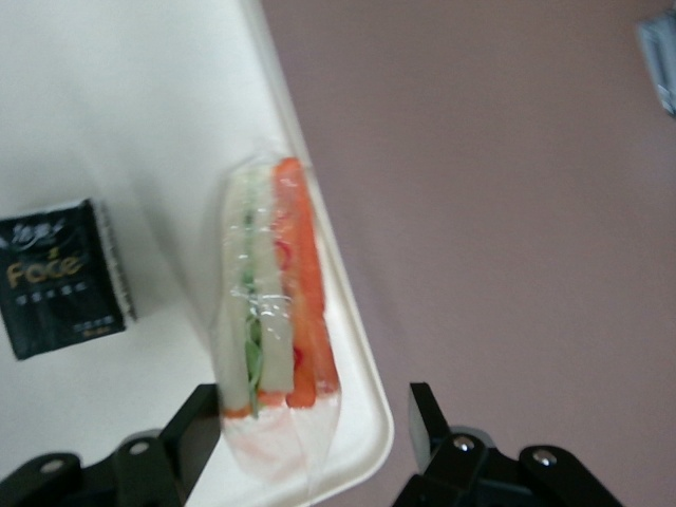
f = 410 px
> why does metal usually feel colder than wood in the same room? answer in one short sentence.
metal carries heat away from your hand faster than wood does.
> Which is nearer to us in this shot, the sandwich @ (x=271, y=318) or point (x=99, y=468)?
point (x=99, y=468)
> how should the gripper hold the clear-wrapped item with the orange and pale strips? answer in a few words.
gently, without squashing it
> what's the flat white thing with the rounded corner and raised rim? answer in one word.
tray
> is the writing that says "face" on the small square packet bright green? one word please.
gold
